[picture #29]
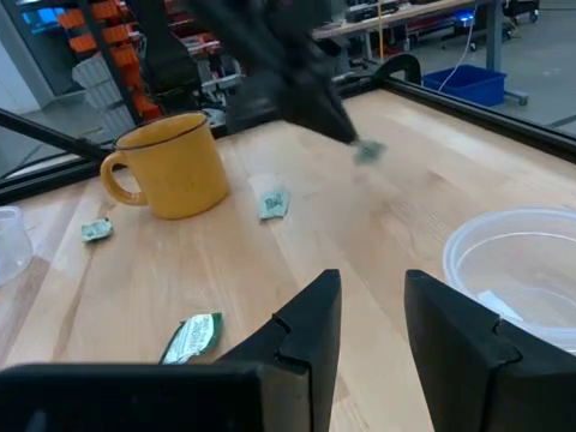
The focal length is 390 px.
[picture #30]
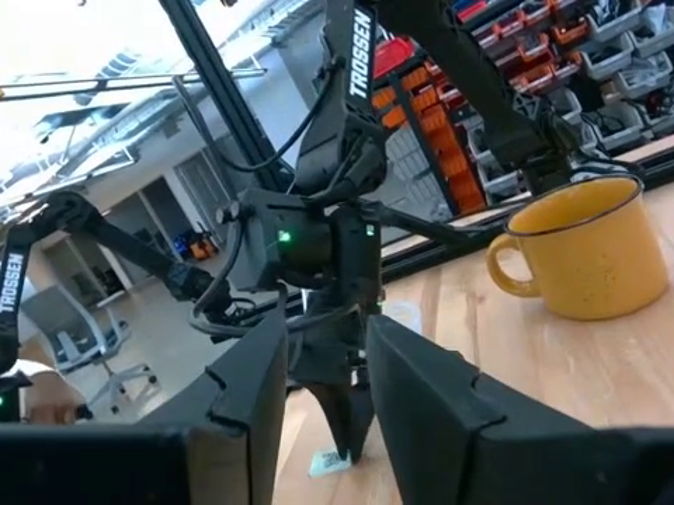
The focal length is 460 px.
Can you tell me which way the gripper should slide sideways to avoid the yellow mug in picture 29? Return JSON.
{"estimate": "right"}
